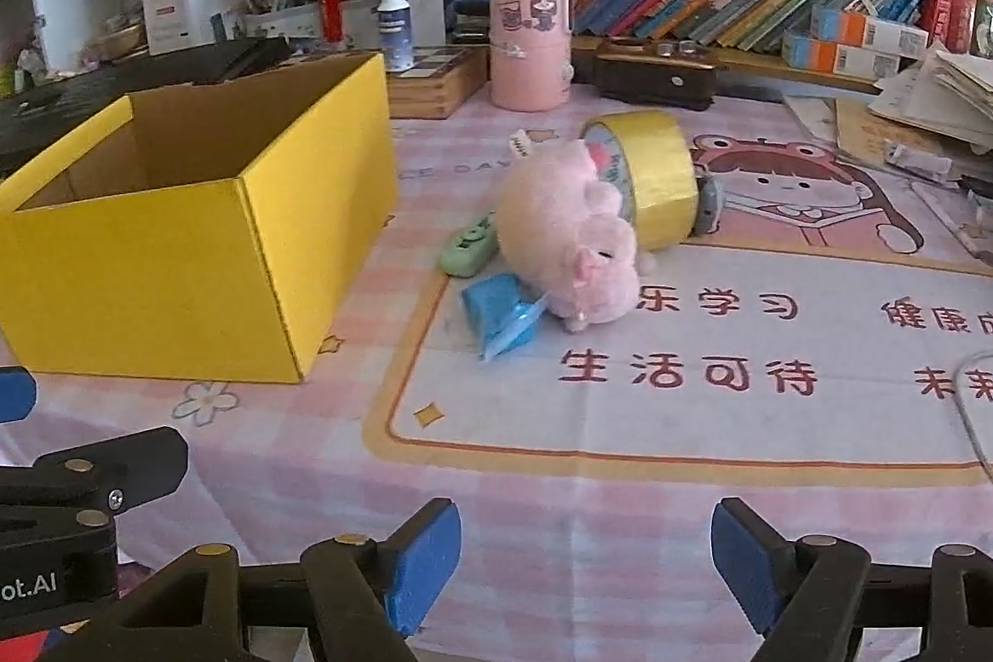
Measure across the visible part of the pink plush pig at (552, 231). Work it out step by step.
Physical size ~ 7.2 cm
Opposite edges: (499, 251), (622, 205)
Apparent size = sqrt((622 - 499)**2 + (251 - 205)**2) = 131 px
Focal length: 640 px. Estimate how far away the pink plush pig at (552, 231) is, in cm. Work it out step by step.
Depth = focal length * physical size / apparent size = 640 * 7.2 / 131 = 35.2 cm
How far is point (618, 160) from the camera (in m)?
0.355
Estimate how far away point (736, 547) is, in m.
0.114
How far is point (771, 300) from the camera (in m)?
0.376
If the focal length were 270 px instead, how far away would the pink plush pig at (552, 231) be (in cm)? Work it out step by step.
Depth = focal length * physical size / apparent size = 270 * 7.2 / 131 = 14.8 cm
